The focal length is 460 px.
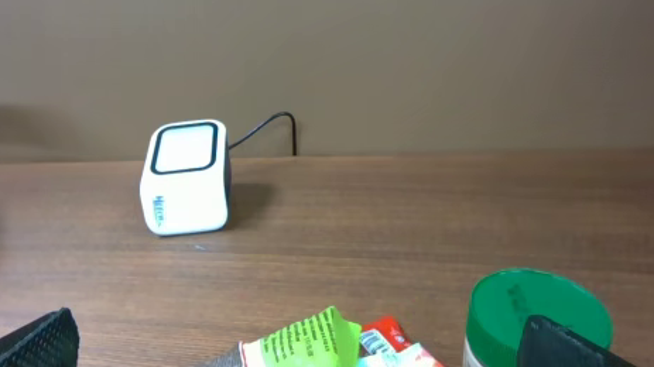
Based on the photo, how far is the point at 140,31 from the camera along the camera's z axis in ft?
1.926

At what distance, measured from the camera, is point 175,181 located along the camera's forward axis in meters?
0.463

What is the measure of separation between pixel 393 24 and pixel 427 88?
91 millimetres

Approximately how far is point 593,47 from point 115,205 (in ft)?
1.978

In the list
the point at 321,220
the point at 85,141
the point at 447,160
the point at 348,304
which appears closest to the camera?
the point at 348,304

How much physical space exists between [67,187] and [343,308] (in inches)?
18.02

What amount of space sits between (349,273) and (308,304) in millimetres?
51

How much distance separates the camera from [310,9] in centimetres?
55.1

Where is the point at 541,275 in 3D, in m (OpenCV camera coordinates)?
(0.118, 0.051, 0.262)

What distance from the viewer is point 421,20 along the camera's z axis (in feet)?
1.790

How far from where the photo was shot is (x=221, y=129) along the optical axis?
0.520 meters

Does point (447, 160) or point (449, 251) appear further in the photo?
point (447, 160)

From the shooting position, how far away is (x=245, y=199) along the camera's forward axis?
0.543m

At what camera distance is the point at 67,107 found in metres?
0.655

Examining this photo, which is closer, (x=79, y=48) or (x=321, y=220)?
(x=321, y=220)

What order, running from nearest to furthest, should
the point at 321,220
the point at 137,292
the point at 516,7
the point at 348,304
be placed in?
1. the point at 348,304
2. the point at 137,292
3. the point at 321,220
4. the point at 516,7

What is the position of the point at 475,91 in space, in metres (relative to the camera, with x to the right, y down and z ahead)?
(0.184, -0.116, 0.580)

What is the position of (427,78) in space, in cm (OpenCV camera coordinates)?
(12.5, -13.2, 57.9)

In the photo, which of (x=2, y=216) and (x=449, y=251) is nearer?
(x=449, y=251)

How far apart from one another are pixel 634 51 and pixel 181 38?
0.548 meters

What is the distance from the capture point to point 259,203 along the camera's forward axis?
53.3cm

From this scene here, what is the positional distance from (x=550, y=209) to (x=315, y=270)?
25.0 cm

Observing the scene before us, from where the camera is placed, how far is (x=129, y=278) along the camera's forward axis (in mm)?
424
